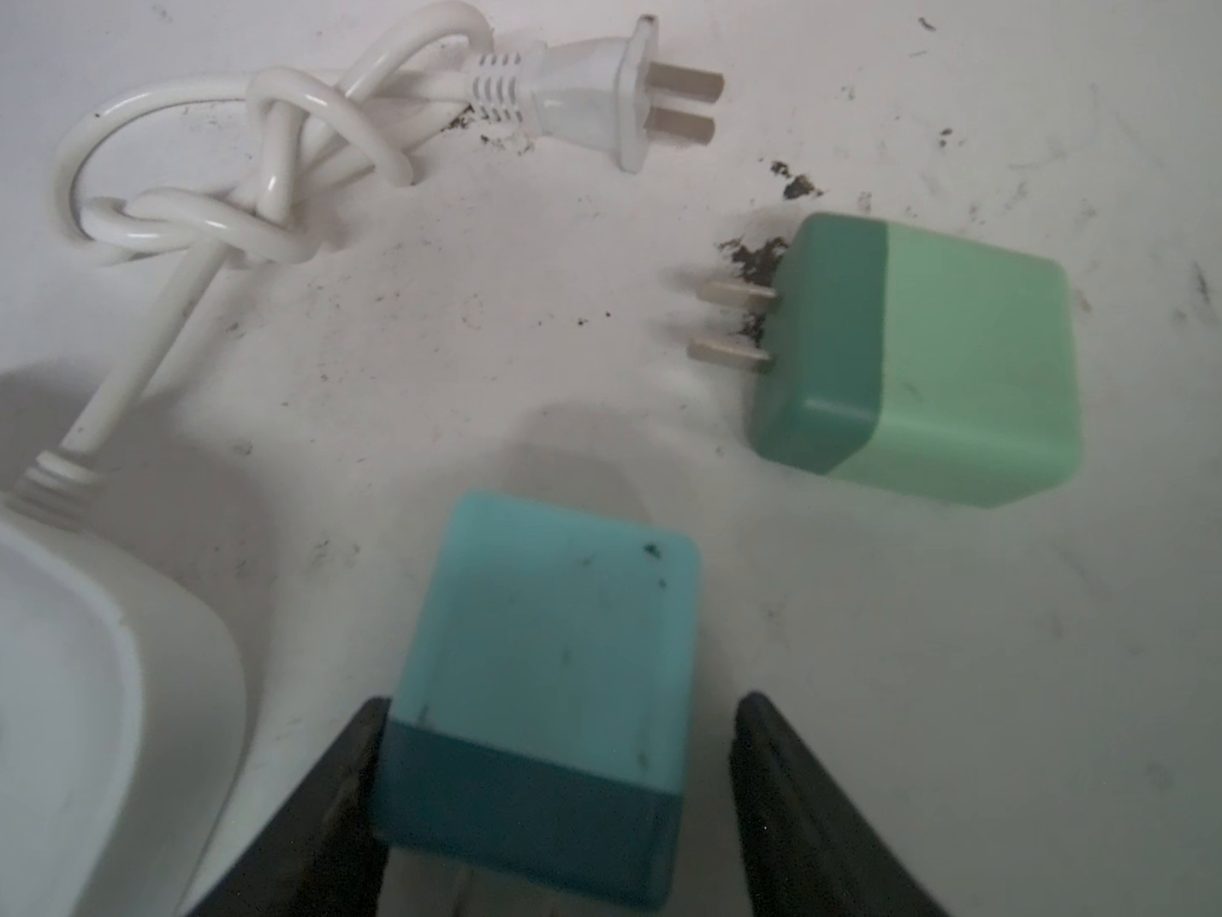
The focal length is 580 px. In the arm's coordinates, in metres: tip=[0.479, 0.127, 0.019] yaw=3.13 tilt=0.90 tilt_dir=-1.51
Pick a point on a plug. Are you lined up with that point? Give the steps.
Plug: at (912, 358)
Where the gripper would land if lowered straight down: (558, 723)
Gap right in the image ~ 0.059 m
Gap up in the image ~ 0.051 m
Image right, in the arm's axes = (cos(yaw), sin(yaw)) = (cos(3.13), sin(3.13)) = (-1.000, 0.012)
Image up, in the arm's axes = (-sin(yaw), cos(yaw)) = (-0.012, -1.000)
Move = gap right * image right + gap up * image up = 0.059 * (-1.000, 0.012) + 0.051 * (-0.012, -1.000) = (-0.060, -0.050) m
Target = tip + move = (0.479, 0.127) + (-0.060, -0.050) = (0.419, 0.077) m
Distance to move = sqrt((-0.060)**2 + (-0.050)**2) = 0.078 m
Lined up (within 0.02 m)? 0.078 >= 0.02, so no
